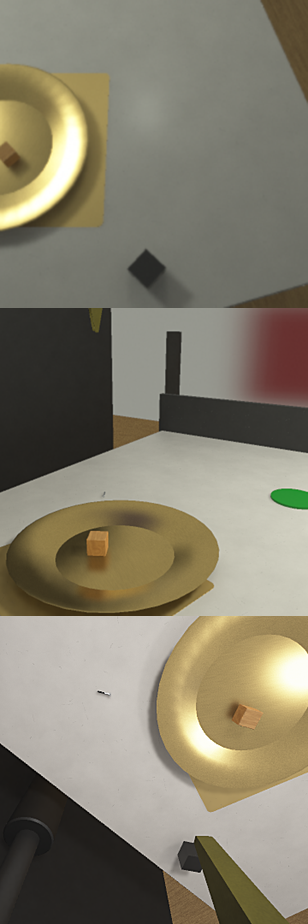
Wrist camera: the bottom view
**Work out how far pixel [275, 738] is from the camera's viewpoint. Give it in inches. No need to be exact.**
16 in

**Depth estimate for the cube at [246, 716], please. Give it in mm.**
366 mm

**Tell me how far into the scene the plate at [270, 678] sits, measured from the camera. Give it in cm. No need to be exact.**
37 cm

